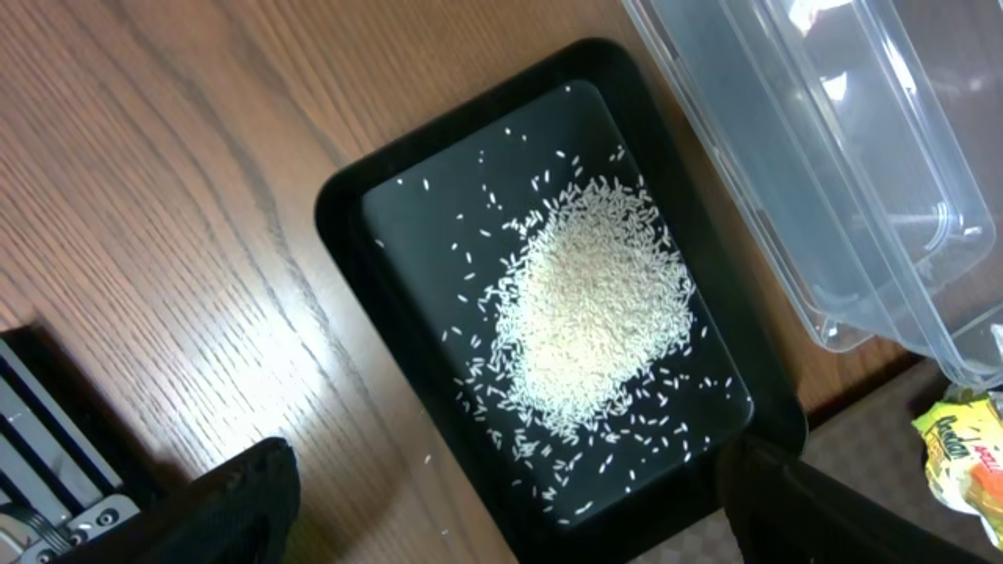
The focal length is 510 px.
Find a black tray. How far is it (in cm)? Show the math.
Location: (575, 104)
Edges: (455, 110), (683, 527)
Size in pixels = sqrt((683 - 455)**2 + (527 - 110)**2) = 475 px
Actual size ~ 29.0 cm
Distance from the camera = focal length * actual size / size in pixels = 510 * 29.0 / 475 = 31.1 cm
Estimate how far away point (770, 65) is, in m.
0.227
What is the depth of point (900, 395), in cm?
34.2
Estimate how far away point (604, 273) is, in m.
0.312
